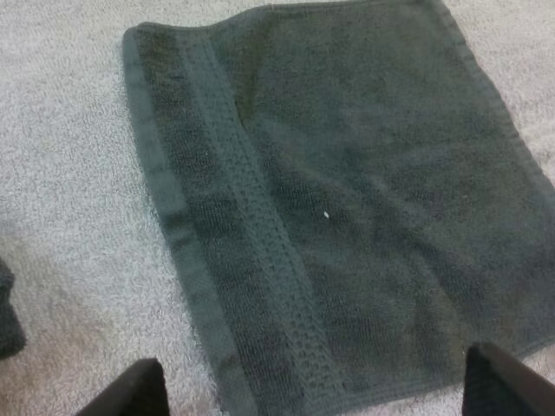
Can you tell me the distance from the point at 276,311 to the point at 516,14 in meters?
0.369

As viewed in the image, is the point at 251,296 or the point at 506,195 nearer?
the point at 251,296

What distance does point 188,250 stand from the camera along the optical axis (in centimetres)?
31.9

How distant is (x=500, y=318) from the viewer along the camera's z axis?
1.141ft

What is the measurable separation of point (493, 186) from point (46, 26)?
13.23 inches

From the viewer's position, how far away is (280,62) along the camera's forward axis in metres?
0.391

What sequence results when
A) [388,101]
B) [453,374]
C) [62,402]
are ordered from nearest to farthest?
[62,402], [453,374], [388,101]

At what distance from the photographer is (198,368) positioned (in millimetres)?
296

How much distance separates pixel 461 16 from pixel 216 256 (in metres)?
0.317

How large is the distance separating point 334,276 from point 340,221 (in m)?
0.039

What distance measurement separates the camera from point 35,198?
0.304 m

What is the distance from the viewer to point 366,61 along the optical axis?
416 mm

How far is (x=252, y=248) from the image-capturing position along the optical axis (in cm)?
33.0

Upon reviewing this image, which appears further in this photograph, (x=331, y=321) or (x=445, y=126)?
(x=445, y=126)

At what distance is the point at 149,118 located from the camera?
343 millimetres

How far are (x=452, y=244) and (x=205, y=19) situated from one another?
24.0 cm

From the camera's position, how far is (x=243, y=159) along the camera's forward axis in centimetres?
35.2

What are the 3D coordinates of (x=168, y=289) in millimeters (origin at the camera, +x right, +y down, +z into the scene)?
(-70, 42, 307)

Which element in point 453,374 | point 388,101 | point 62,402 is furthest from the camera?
point 388,101

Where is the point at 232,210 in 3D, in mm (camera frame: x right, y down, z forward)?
(-36, -5, 336)

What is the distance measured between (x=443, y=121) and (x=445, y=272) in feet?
0.415

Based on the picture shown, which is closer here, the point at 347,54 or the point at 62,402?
the point at 62,402

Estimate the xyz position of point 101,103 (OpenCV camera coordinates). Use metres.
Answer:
(-0.119, -0.072, 0.337)
